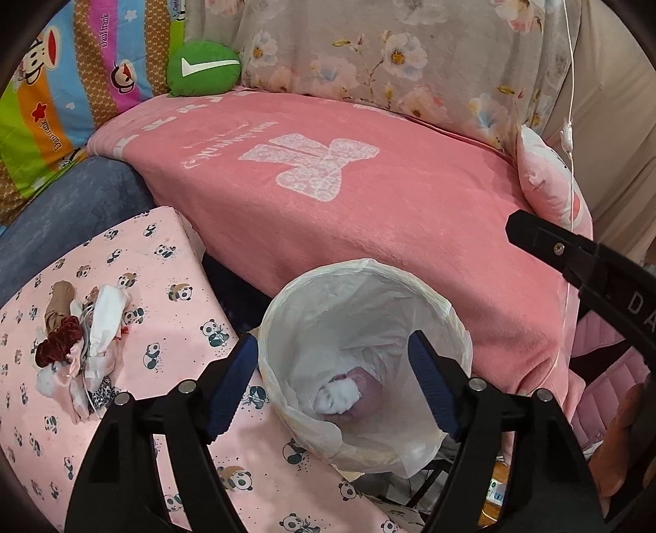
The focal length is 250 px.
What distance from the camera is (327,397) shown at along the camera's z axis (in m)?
0.381

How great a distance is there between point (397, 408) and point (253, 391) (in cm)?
25.6

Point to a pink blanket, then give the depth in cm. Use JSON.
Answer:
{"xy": [348, 193], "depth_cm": 39.1}

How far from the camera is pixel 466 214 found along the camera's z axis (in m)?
0.411

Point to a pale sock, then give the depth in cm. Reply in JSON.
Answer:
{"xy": [338, 395], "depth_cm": 38.5}

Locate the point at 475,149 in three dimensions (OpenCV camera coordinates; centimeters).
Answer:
(46.8, -39.2, 67.1)

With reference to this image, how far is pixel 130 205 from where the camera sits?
0.539 metres

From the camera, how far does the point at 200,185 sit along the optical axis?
395 millimetres

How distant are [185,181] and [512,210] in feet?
2.255

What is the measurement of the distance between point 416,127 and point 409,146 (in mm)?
213

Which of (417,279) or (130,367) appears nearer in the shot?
(130,367)

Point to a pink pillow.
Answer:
[545,181]

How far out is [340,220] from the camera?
0.349 m

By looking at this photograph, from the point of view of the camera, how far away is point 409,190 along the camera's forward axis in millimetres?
429

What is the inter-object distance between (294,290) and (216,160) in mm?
312

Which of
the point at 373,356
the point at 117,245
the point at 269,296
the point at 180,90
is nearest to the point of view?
the point at 117,245

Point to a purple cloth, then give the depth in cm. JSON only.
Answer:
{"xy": [369, 388], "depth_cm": 41.1}

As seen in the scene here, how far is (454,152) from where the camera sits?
60.8 cm

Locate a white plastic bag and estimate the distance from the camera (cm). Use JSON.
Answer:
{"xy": [287, 303], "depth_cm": 29.0}

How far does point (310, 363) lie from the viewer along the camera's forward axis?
432mm

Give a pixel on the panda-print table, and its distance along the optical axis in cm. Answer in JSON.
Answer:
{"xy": [171, 254], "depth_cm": 31.4}

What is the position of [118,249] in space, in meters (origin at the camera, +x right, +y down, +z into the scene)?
(-0.352, -0.031, 0.300)

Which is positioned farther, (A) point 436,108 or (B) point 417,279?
(A) point 436,108
